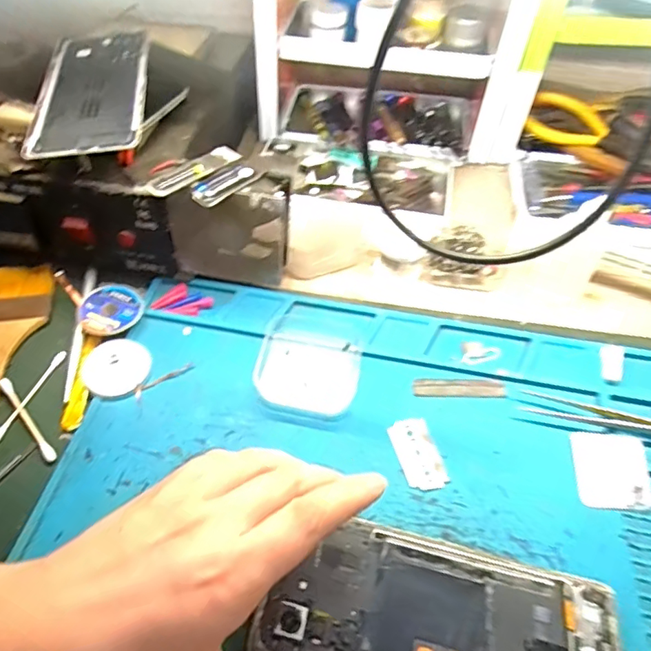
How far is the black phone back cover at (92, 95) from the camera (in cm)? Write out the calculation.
Endpoints: (84, 37), (84, 154)
Real span ≈ 8.1 cm
Span in the image = 154 − 37 = 117 px
Focal length ≈ 510 px
Depth = focal length × real span / span in the image = 510 × 8.1 / 117 = 35.3 cm
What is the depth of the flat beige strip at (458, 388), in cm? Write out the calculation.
Endpoints: (412, 387), (504, 388)
Real span ≈ 5.9 cm
Span in the image = √((504 − 412)² + (388 − 387)²) = 92 px
Depth = focal length × real span / span in the image = 510 × 5.9 / 92 = 32.7 cm
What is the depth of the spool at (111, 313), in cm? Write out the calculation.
Endpoints: (78, 309), (145, 309)
Real span ≈ 4.8 cm
Span in the image = 145 − 78 = 67 px
Depth = focal length × real span / span in the image = 510 × 4.8 / 67 = 36.5 cm
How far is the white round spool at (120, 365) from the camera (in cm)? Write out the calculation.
Endpoints: (81, 368), (150, 368)
Real span ≈ 4.6 cm
Span in the image = 150 − 81 = 69 px
Depth = focal length × real span / span in the image = 510 × 4.6 / 69 = 34.0 cm
